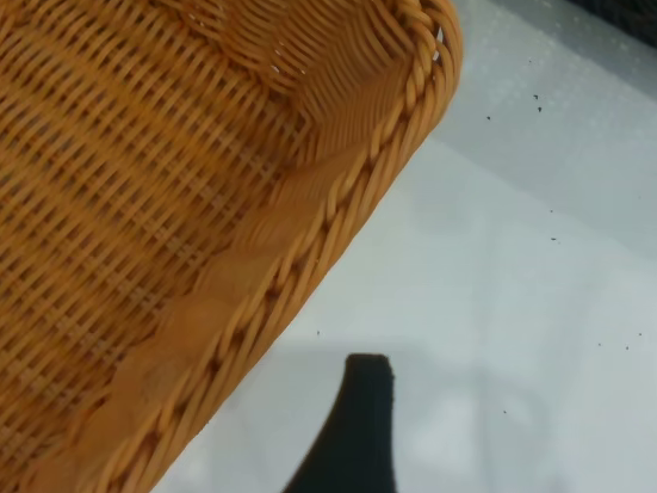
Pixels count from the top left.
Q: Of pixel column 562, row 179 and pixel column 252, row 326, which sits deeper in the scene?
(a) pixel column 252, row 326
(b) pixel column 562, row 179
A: b
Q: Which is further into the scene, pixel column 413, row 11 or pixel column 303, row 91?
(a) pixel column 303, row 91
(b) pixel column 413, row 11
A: a
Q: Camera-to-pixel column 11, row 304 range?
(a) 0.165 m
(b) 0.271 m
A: b
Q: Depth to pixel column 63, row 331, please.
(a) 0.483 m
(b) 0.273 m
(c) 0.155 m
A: b
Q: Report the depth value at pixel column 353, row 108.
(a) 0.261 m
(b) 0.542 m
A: a
